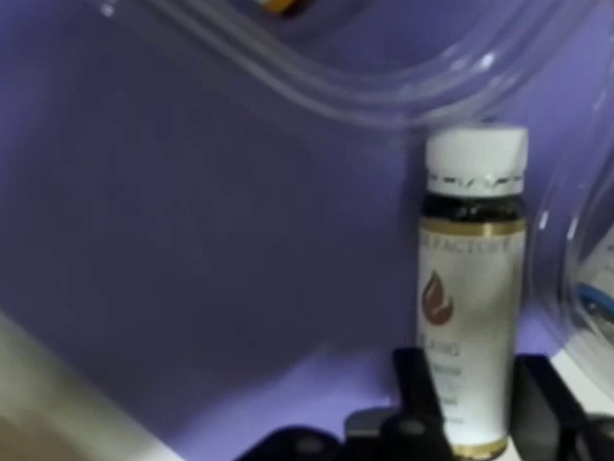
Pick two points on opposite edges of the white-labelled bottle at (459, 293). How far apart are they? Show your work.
Physical size ≈ 2.3 cm
Edge pixels: (417, 293), (521, 295)
Apparent size = √((521 − 417)² + (295 − 293)²) = 104 px
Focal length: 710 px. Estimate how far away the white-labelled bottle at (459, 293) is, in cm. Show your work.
Distance = focal length × physical size ÷ apparent size = 710 × 2.3 ÷ 104 = 15.7 cm
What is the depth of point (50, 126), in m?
0.134
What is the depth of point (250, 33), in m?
0.142
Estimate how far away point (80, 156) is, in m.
0.137
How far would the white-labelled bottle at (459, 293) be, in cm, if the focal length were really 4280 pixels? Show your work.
Distance = focal length × physical size ÷ apparent size = 4280 × 2.3 ÷ 104 = 94.7 cm
